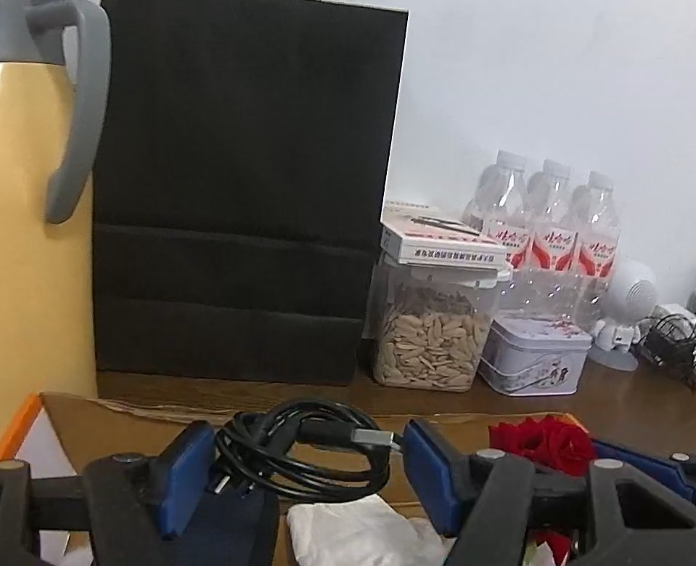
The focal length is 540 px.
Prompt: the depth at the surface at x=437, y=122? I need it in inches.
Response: 22.0

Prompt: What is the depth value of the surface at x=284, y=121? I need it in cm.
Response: 41.8

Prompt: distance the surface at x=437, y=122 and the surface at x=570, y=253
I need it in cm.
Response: 20.8

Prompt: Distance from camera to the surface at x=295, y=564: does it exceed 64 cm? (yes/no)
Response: No

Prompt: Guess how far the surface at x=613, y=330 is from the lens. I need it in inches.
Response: 24.8

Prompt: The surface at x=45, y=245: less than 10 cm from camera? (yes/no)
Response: No

